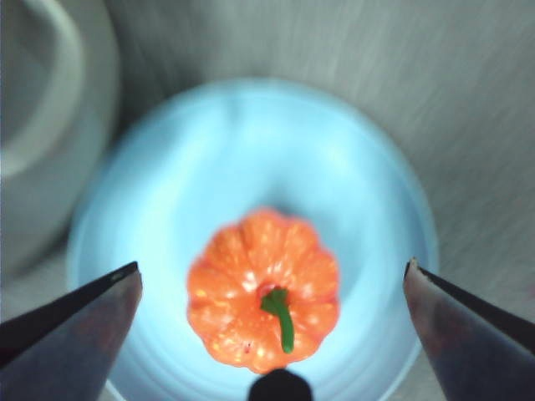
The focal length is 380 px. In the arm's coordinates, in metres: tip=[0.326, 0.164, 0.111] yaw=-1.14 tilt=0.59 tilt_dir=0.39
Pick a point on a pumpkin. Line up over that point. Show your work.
Pumpkin: at (263, 287)
Spot straight below the gripper: (270, 274)
Offset right in the picture ≈ -0.003 m
Offset up in the picture ≈ -0.006 m
Picture right, in the arm's axes = (cos(yaw), sin(yaw)) = (cos(-1.14), sin(-1.14)) = (0.418, -0.909)
Picture up, in the arm's axes = (-sin(yaw), cos(yaw)) = (0.909, 0.418)
Move = offset right × picture right + offset up × picture up = -0.003 × (0.418, -0.909) + (-0.006) × (0.909, 0.418) = (-0.007, 0.000) m
Target = tip + move = (0.326, 0.164) + (-0.007, 0.000) = (0.319, 0.164) m
Distance to move = √((-0.007)² + 0.000²) = 0.007 m
Already lined up (within 0.02 m)? 0.007 < 0.02, so yes
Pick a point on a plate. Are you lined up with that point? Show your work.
Plate: at (251, 151)
Spot straight below the gripper: (270, 274)
Offset right in the picture ≈ -0.012 m
Offset up in the picture ≈ 0.077 m
Picture right, in the arm's axes = (cos(yaw), sin(yaw)) = (cos(-1.14), sin(-1.14)) = (0.418, -0.909)
Picture up, in the arm's axes = (-sin(yaw), cos(yaw)) = (0.909, 0.418)
Move = offset right × picture right + offset up × picture up = -0.012 × (0.418, -0.909) + 0.077 × (0.909, 0.418) = (0.065, 0.043) m
Target = tip + move = (0.326, 0.164) + (0.065, 0.043) = (0.391, 0.207) m
Distance to move = √(0.065² + 0.043²) = 0.078 m
Lined up (within 0.02 m)? 0.078 ≥ 0.02, so no
